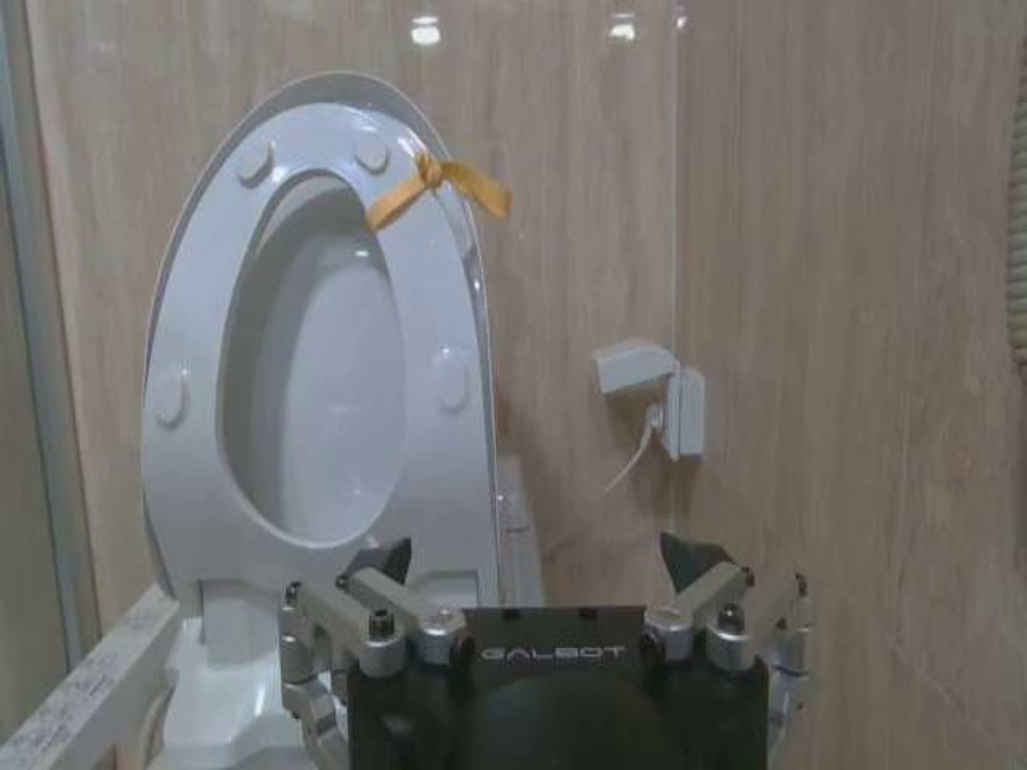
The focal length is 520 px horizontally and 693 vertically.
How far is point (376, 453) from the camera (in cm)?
61.7
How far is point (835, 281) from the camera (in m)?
0.45
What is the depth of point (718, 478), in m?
0.72
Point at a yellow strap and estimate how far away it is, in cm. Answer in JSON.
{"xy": [472, 183], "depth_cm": 55.2}
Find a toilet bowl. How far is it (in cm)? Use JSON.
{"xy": [318, 429], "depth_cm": 61.6}
